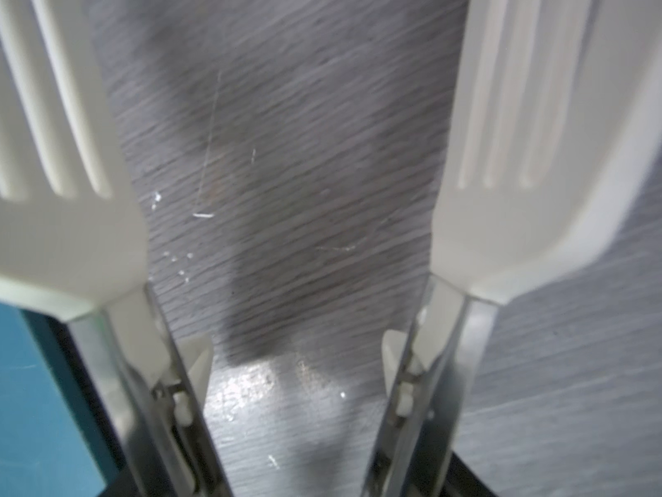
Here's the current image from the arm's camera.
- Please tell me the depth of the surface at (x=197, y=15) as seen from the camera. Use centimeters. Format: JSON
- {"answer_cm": 7.9}
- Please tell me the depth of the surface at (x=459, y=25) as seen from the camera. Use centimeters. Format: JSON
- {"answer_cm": 8.1}
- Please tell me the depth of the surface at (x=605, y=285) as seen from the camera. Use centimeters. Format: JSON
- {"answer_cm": 9.5}
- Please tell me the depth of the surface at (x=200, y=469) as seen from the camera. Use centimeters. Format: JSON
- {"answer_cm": 6.0}
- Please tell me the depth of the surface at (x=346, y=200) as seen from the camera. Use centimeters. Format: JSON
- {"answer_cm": 9.0}
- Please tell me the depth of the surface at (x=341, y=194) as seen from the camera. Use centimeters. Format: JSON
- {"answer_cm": 9.0}
